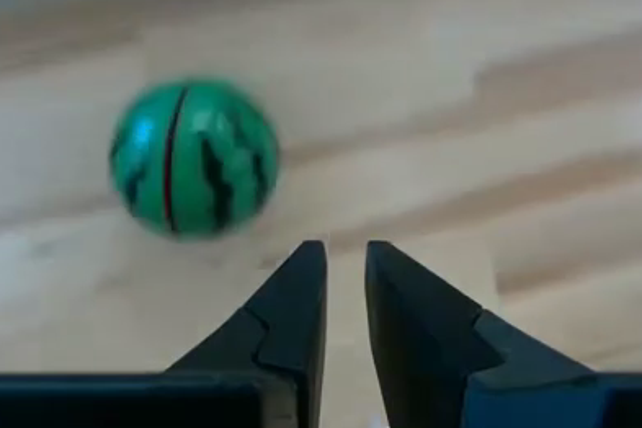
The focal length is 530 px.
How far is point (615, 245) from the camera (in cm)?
26.8
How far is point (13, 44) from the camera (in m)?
0.214
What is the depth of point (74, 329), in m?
0.231
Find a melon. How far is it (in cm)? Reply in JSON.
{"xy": [193, 157], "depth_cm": 17.3}
